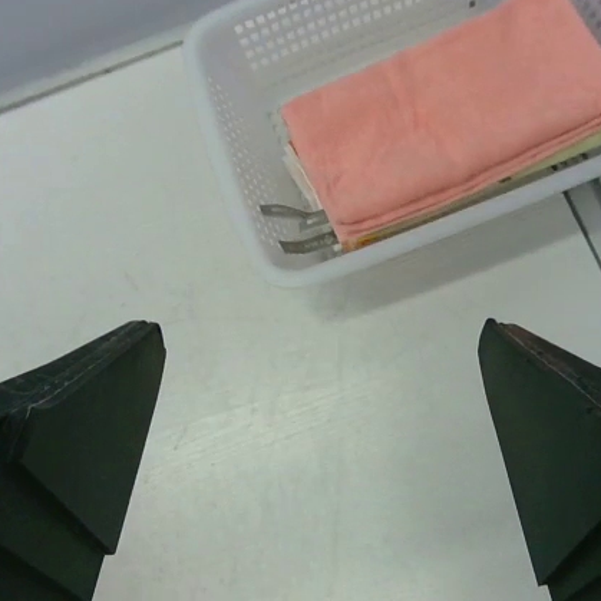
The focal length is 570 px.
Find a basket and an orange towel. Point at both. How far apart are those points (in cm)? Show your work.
Basket: pixel (313, 27), depth ~ 52.1 cm
Orange towel: pixel (412, 134), depth ~ 44.6 cm
Difference across the image ~ 13.9 cm
Depth difference = 52.1 - 44.6 = 7.5 cm
Straight-line distance = sqrt(difference across the image**2 + depth difference**2) = sqrt(13.9**2 + 7.5**2) = 15.8 cm
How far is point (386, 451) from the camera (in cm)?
44.9
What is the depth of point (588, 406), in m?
0.088
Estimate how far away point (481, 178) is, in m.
0.435
